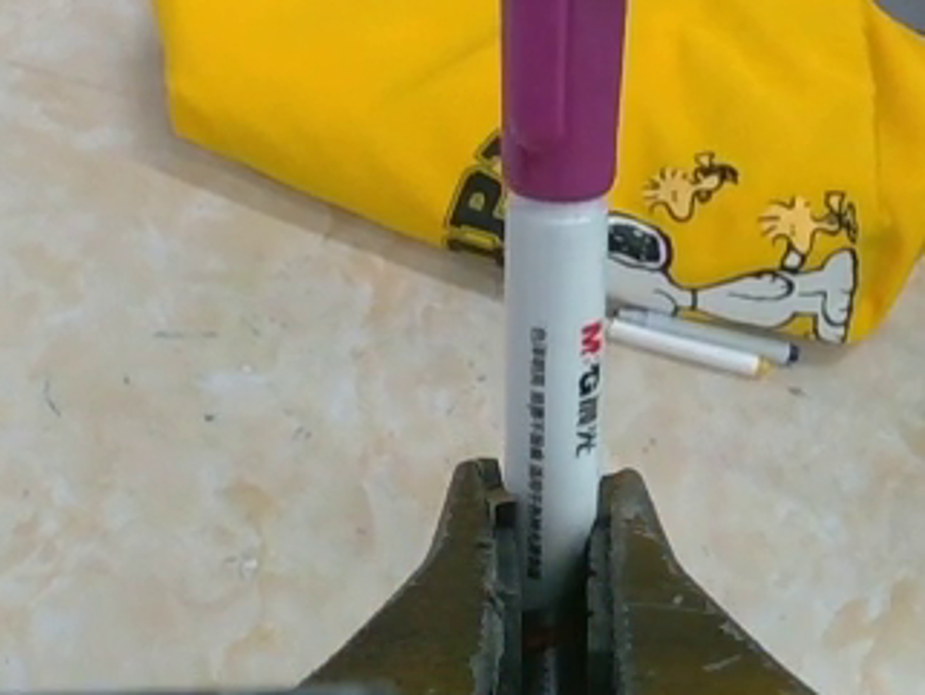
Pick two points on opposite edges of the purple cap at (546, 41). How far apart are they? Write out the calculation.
True size ≈ 1.0 cm
Edges: (502, 41), (623, 41)
Size in the image = 623 − 502 = 121 px
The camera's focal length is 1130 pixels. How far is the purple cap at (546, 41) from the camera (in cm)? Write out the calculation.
Distance from the camera = focal length × true size ÷ size in the image = 1130 × 1.0 ÷ 121 = 9.3 cm
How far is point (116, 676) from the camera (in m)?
0.375
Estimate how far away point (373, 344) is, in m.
0.466
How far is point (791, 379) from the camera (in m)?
0.504
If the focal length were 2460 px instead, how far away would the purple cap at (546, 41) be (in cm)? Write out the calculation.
Distance from the camera = focal length × true size ÷ size in the image = 2460 × 1.0 ÷ 121 = 20.3 cm
